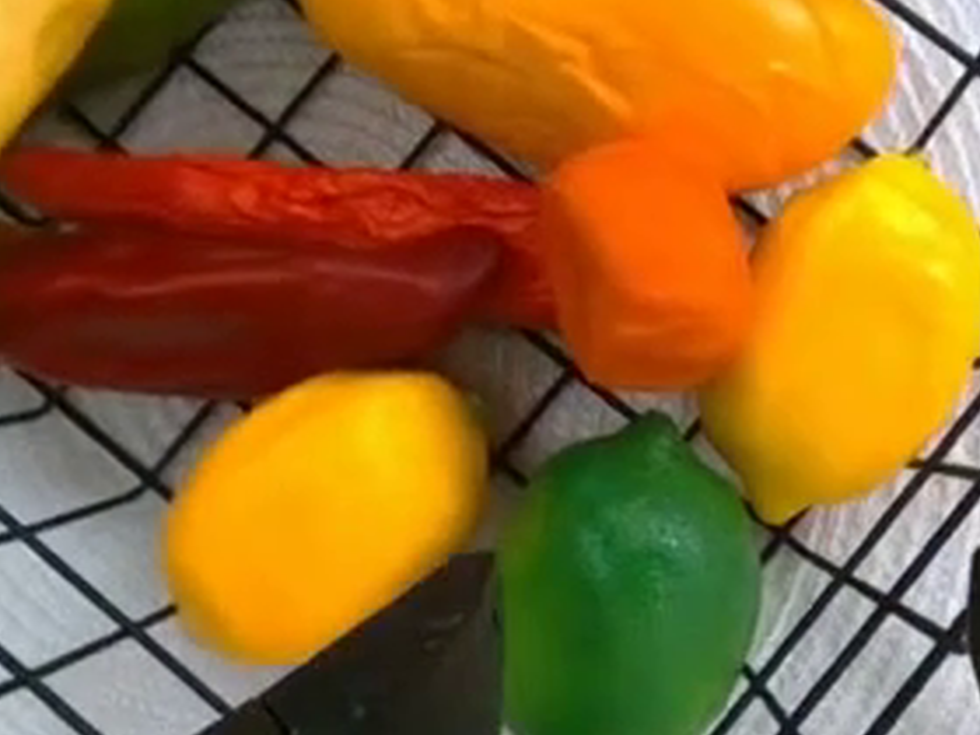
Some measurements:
If the red chilli near 197,295 were turned to face away from the lime-green fruit near 624,593, which way would it face in the image, left or right? -> left
In standard pixel coordinates, does the lemon near 855,327 have a smaller x-coordinate than the lime-green fruit near 624,593? -> no
Suppose a tracker confused the two and placed the red chilli near 197,295 at the lemon near 855,327's location. In the image, is its error toward the right or left? -> right
Suppose the photo is turned upside down. Does the lime-green fruit near 624,593 end up nearer the bottom than the red chilli near 197,295? -> no
Which side of the photo, top or bottom, should a crop start from so that the red chilli near 197,295 disappears before the lime-green fruit near 624,593? -> top
